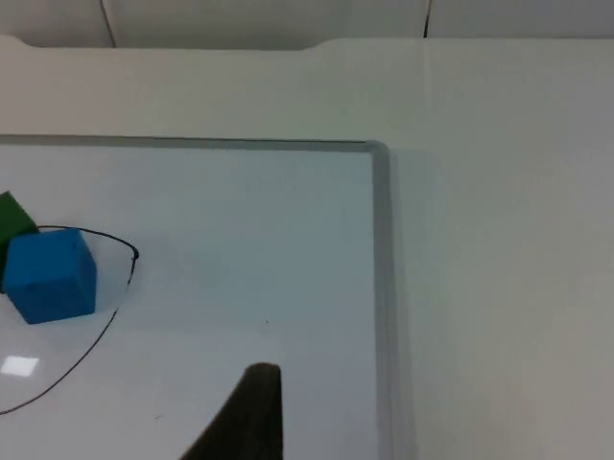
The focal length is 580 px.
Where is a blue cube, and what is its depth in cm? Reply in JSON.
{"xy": [50, 272], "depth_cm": 41.8}
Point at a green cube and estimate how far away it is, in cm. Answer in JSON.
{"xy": [15, 222], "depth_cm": 45.0}
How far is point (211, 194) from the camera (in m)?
0.532
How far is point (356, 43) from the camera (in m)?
0.677
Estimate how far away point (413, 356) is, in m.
0.419
